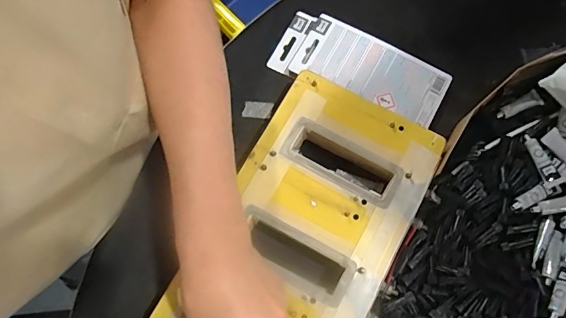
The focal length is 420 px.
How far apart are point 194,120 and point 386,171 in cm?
18.5

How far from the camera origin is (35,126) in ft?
0.754

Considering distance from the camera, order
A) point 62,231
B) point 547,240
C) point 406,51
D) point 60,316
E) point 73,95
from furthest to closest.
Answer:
point 60,316 → point 406,51 → point 547,240 → point 62,231 → point 73,95

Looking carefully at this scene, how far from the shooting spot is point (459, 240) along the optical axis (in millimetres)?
390

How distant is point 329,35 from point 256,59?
0.086 m

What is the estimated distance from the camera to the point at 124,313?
1.313ft

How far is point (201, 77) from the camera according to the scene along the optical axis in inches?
12.23

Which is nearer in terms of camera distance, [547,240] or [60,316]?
[547,240]

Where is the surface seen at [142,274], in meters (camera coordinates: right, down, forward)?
(-0.129, 0.108, 0.406)

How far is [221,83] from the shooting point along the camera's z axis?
1.061 feet

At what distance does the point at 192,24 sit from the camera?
0.305 meters

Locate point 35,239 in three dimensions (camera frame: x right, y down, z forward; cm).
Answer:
(-16.9, 5.6, 30.9)

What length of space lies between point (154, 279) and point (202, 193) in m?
0.148

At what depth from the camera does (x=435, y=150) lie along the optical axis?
39.0 centimetres

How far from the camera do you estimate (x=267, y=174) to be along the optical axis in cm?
39.6

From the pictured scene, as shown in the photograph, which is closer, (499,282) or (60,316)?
(499,282)

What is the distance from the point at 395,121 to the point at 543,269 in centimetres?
20.3

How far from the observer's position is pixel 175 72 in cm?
30.7

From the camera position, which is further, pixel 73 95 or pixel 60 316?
pixel 60 316

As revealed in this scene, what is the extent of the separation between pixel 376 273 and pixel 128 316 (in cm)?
23.0

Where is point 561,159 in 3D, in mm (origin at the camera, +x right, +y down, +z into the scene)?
(282, 0, 393)

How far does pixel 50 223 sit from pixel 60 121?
0.112 metres

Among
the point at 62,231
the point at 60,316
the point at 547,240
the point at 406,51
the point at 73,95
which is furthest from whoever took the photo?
the point at 60,316
